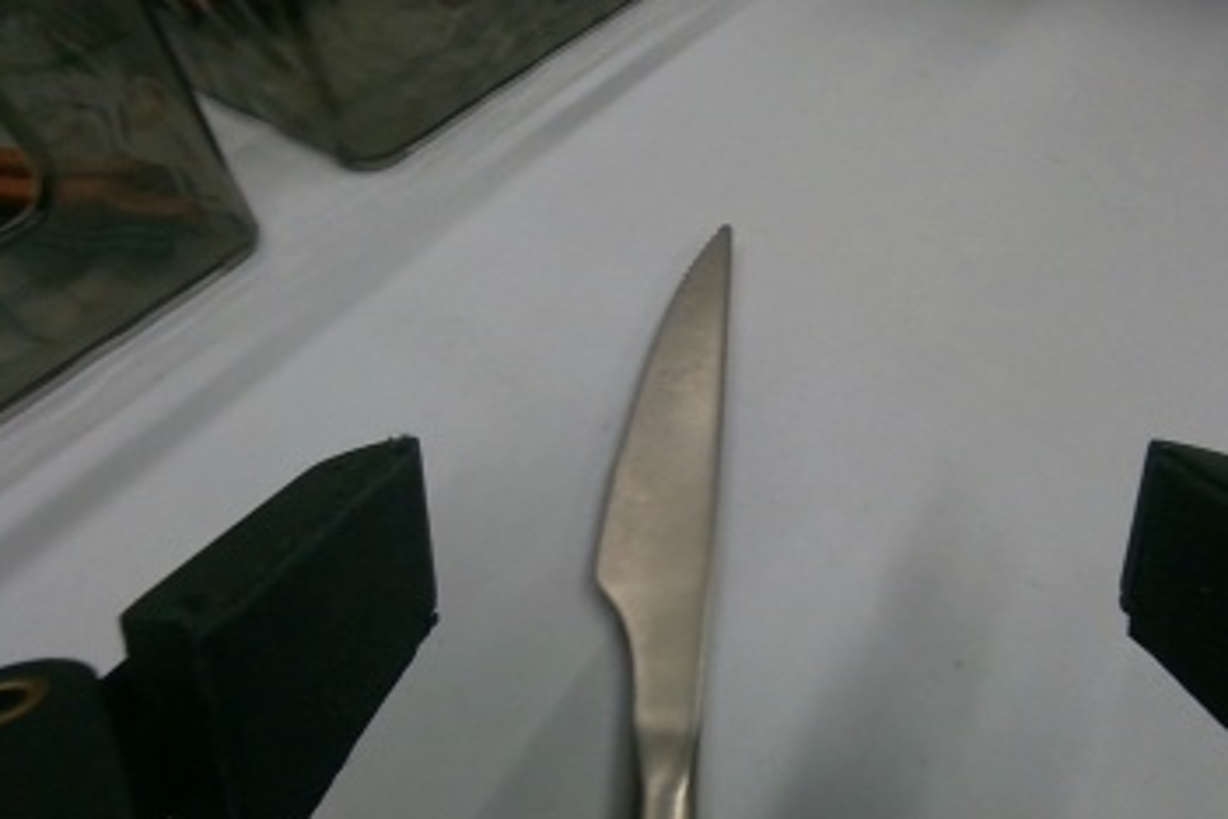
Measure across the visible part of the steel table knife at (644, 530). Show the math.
Actual size ≈ 2.0 cm
Edges: (604, 528), (713, 535)
Apparent size = √((713 − 604)² + (535 − 528)²) = 109 px
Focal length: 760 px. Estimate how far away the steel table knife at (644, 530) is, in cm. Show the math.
Distance from the camera = focal length × actual size / apparent size = 760 × 2.0 / 109 = 13.9 cm
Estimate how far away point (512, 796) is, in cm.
11.6
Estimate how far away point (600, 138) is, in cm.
21.9
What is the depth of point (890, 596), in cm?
14.1
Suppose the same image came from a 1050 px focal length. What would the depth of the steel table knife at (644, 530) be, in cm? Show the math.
Distance from the camera = focal length × actual size / apparent size = 1050 × 2.0 / 109 = 19.3 cm
